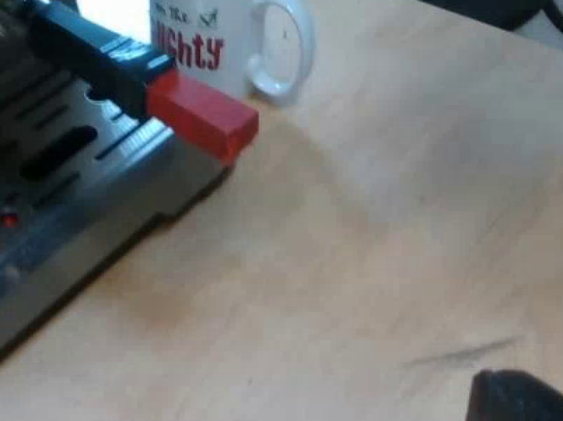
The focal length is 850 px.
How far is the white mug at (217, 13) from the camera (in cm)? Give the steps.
Actual size ≈ 10.4 cm
Opposite edges: (151, 13), (308, 13)
Size in pixels = 308 - 151 = 157 px
Distance = focal length * actual size / size in pixels = 850 * 10.4 / 157 = 56.3 cm
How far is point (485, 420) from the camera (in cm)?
11.0
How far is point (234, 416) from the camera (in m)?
0.43
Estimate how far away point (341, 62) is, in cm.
64.2
